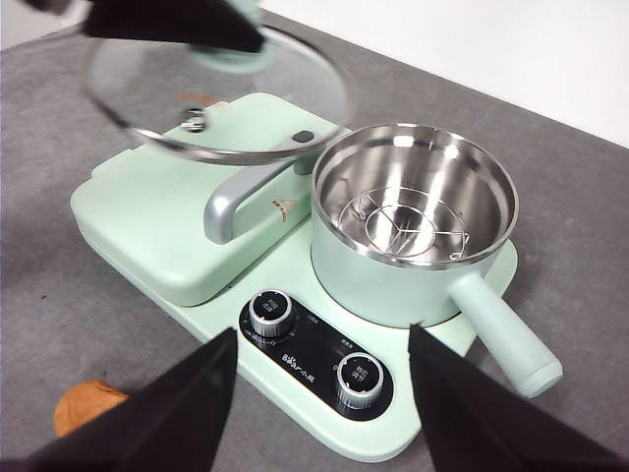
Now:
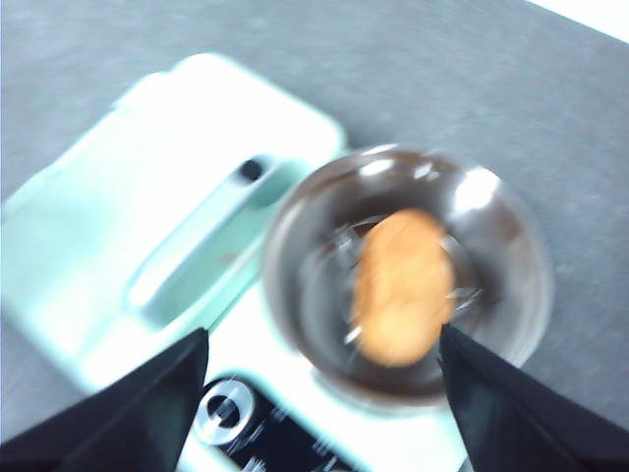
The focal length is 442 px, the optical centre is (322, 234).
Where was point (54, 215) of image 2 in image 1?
[141, 173]
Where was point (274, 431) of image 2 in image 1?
[308, 331]
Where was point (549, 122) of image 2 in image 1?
[508, 167]
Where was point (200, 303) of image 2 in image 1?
[255, 231]
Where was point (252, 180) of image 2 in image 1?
[302, 142]
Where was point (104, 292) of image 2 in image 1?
[179, 219]
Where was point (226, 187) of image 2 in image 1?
[285, 143]
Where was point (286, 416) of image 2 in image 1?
[317, 321]
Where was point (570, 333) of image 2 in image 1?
[539, 302]
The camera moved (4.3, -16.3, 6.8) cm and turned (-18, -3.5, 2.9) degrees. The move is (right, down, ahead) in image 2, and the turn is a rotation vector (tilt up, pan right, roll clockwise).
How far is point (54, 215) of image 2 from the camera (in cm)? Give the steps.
In image 1: (141, 173)
Lens distortion: small
Without the rotation = (141, 173) rotated by (18, 3.5, -2.9) degrees = (150, 33)
Shift in y = 33 - 215 = -182 px
Pixels from centre = 33 - 234 = -201 px
Depth = (focal length · move down - pixels from centre · move ahead) / shift = (442 · (-16.3) - (-201) · 6.8) / (-182) = (-7204.6 - (-1366.8)) / (-182) = -5837.8 / (-182) = 32.1 cm
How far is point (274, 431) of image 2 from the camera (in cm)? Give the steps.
In image 1: (308, 331)
Lens distortion: small
Without the rotation = (308, 331) rotated by (18, 3.5, -2.9) degrees = (337, 190)
Shift in y = 190 - 431 = -241 px
Pixels from centre = 190 - 234 = -44 px
Depth = (focal length · move down - pixels from centre · move ahead) / shift = (442 · (-16.3) - (-44) · 6.8) / (-241) = (-7204.6 - (-299.2)) / (-241) = -6905.4 / (-241) = 28.7 cm
